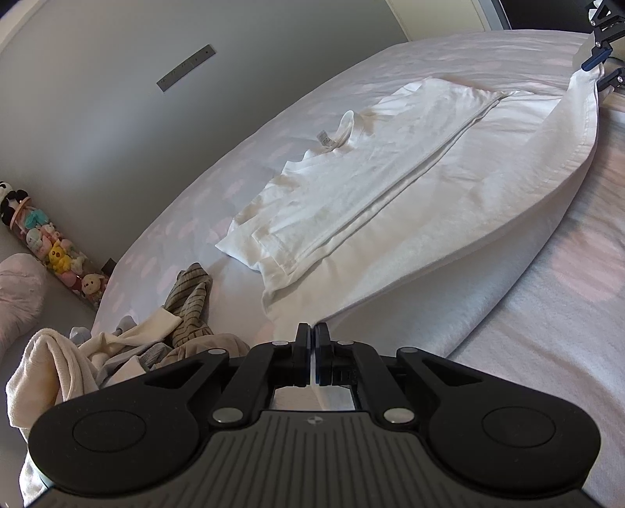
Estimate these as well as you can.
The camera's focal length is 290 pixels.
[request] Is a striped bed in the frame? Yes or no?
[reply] No.
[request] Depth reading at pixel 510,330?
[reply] About 16.6 centimetres.
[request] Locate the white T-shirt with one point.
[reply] 390,187
